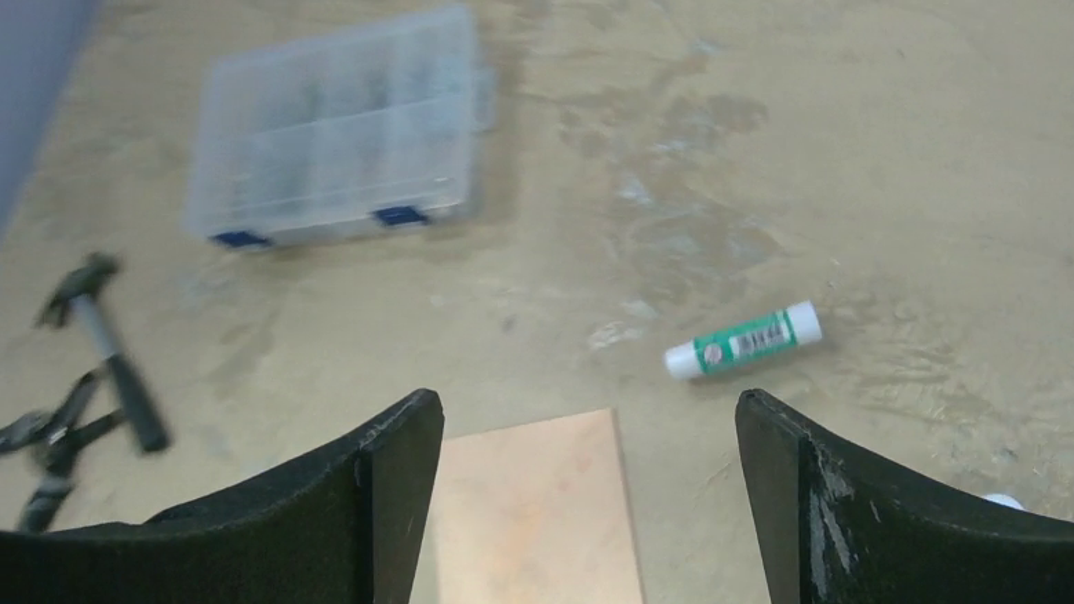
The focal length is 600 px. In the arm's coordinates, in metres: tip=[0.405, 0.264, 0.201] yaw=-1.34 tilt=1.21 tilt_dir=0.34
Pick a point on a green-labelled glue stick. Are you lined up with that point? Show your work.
Green-labelled glue stick: at (742, 341)
Spot straight below the gripper: (686, 515)
Error right in the picture ~ 0.036 m
Error up in the picture ~ 0.081 m
Picture right, in the arm's axes = (cos(yaw), sin(yaw)) = (cos(-1.34), sin(-1.34)) = (0.229, -0.973)
Picture up, in the arm's axes = (-sin(yaw), cos(yaw)) = (0.973, 0.229)
Move = error right * picture right + error up * picture up = 0.036 * (0.229, -0.973) + 0.081 * (0.973, 0.229) = (0.087, -0.016) m
New position = tip + move = (0.405, 0.264) + (0.087, -0.016) = (0.492, 0.248) m
Length of the move = sqrt(0.087**2 + (-0.016)**2) = 0.088 m
Lined up (within 0.02 m)? 0.088 >= 0.02, so no
